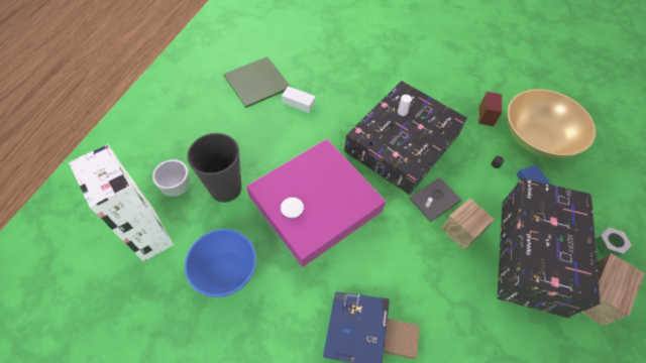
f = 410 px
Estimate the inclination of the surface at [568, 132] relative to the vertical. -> around 48 degrees
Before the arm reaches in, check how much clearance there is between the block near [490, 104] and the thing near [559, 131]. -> around 0.3 inches
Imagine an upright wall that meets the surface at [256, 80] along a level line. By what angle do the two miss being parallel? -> around 90 degrees
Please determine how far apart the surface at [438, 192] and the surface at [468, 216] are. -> around 3.3 inches
